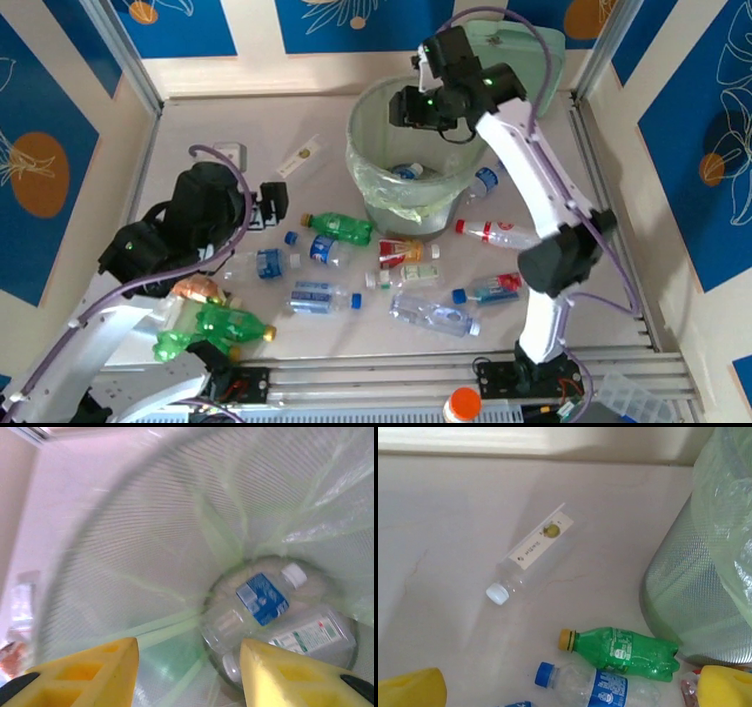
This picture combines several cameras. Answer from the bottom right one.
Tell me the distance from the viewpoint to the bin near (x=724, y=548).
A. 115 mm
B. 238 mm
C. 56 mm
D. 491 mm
B

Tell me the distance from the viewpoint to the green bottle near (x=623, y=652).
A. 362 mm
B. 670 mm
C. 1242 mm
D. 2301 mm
A

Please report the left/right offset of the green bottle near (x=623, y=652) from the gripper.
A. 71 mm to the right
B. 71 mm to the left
A

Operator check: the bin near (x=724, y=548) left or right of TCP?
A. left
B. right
B

